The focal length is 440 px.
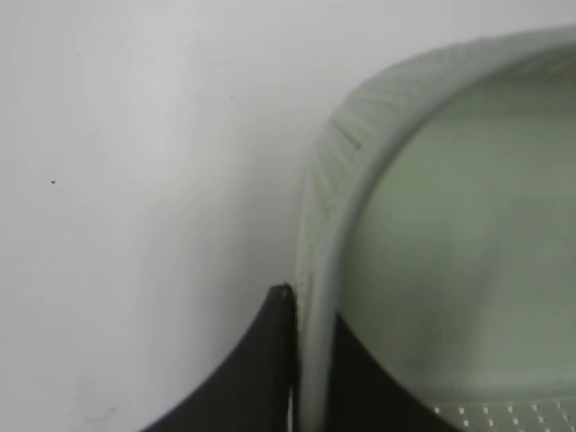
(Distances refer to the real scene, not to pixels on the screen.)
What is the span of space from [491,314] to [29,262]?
22.7cm

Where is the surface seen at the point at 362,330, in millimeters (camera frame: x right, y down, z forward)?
(31, 55, 192)

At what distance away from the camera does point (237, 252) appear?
23.8 centimetres

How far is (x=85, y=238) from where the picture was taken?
0.23 metres

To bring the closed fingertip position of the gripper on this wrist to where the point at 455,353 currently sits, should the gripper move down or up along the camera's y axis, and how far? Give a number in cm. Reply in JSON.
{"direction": "down", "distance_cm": 3.5}

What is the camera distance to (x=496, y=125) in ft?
0.61

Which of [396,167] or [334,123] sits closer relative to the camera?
[396,167]

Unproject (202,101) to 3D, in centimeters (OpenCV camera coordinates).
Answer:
(-4.4, -5.2, 22.3)

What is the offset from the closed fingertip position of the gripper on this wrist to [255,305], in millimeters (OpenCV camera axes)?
(-22, 24, 125)

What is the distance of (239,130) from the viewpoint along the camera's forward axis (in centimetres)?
22.7

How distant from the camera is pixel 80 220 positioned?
22.7 centimetres

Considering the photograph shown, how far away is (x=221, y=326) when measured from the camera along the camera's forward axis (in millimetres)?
245

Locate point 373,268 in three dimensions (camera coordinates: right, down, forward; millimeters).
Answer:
(35, 28, 189)

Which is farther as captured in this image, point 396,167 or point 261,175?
point 261,175

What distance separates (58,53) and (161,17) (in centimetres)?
5.2

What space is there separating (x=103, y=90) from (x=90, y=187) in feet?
0.16

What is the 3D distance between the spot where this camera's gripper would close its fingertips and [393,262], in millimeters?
82

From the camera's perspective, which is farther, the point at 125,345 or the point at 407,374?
the point at 125,345

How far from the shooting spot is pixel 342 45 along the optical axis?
0.22 meters

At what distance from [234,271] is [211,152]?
65mm

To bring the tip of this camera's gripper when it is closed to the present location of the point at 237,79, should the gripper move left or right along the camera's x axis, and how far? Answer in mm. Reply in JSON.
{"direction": "left", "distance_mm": 29}

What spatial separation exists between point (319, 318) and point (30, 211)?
188 mm

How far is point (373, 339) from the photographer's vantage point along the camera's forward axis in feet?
0.63

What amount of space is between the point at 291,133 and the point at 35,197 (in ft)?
0.43

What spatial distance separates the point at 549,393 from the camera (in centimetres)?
20.7
